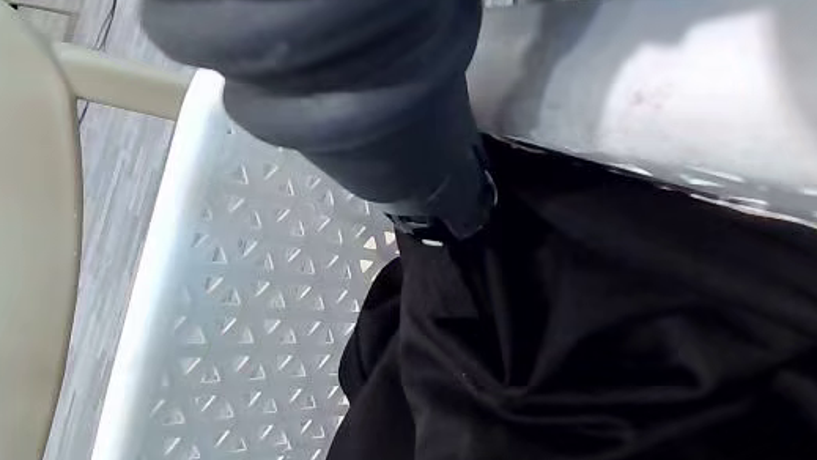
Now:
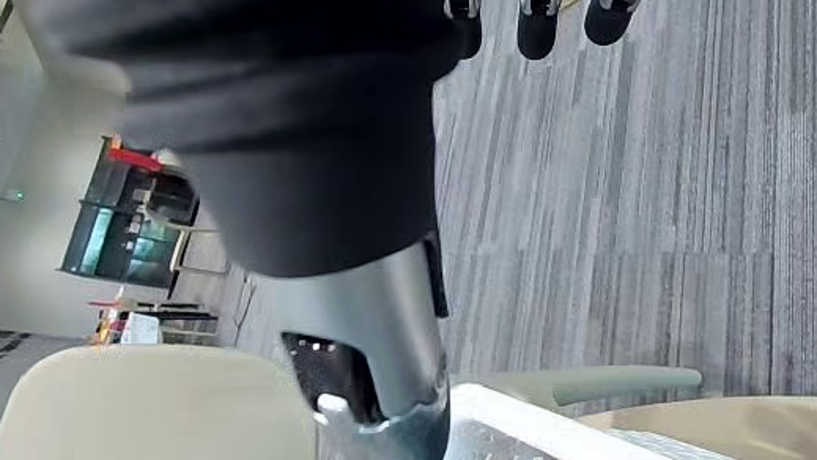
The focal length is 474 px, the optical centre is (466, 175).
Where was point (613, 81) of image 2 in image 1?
out of view
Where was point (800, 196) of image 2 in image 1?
hidden
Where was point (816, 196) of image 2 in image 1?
hidden
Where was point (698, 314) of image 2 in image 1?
hidden
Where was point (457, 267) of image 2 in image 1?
hidden
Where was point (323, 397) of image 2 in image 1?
on the gripper
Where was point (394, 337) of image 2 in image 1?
moved
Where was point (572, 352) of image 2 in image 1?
hidden
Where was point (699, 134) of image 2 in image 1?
out of view
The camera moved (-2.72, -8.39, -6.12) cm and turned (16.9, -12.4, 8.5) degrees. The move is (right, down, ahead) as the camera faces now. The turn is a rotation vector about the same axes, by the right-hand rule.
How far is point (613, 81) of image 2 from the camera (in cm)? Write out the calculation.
Same point in image 1: out of view, so can't triangulate
Depth ~ 98.0 cm
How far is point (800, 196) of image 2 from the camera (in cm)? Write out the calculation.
Same point in image 1: hidden, so can't triangulate
Depth ~ 64.4 cm
